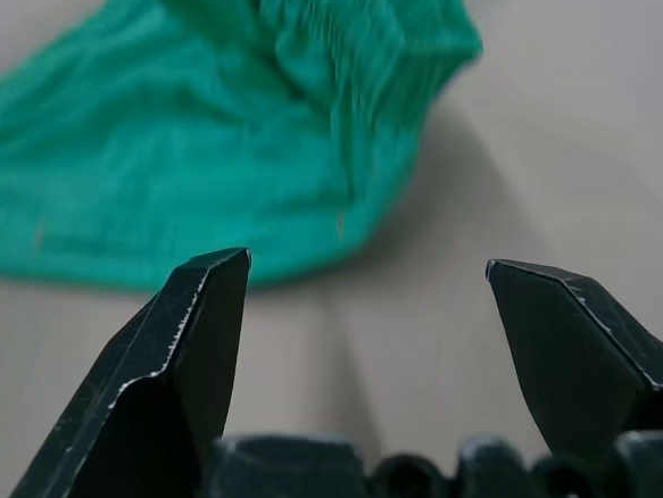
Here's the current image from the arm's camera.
Looking at the surface at (32, 249) and the surface at (104, 68), what sits nearer the lens is the surface at (32, 249).
The scene depth at the surface at (457, 22) is 5.2in.
The surface at (374, 306) is more remote from the camera than the surface at (40, 455) by 3.7in.
Relative to the camera, the surface at (56, 40) sits at a depth of 11.5in.
From the viewpoint of this photo, the surface at (32, 56) is 11.3in away.
As the crow flies, the surface at (374, 306) to the surface at (40, 455) is 4.1in.
